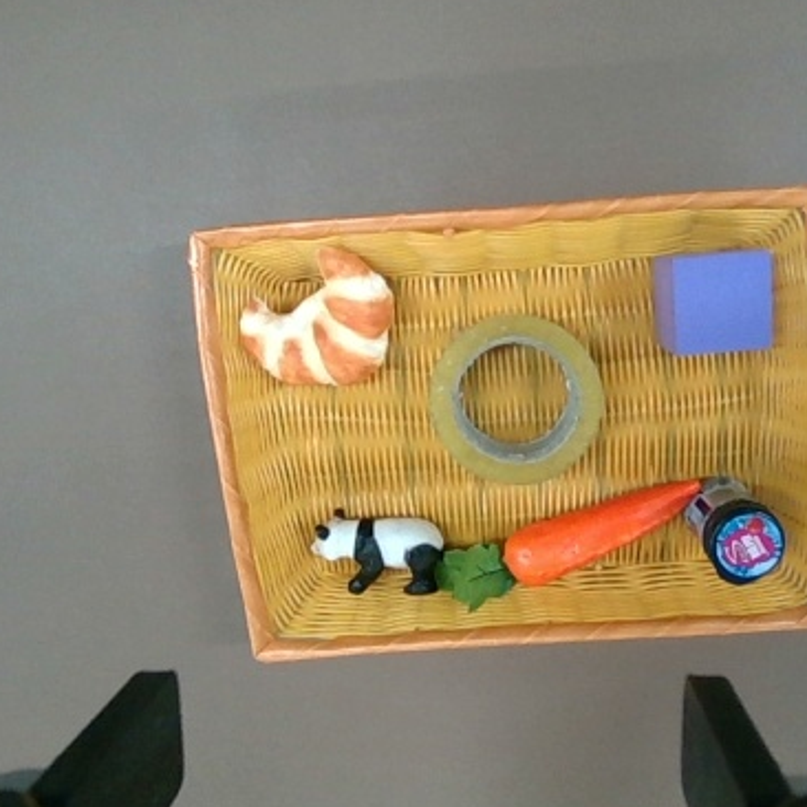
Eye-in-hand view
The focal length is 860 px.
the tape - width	11.1 cm
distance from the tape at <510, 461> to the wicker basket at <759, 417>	17.9 cm
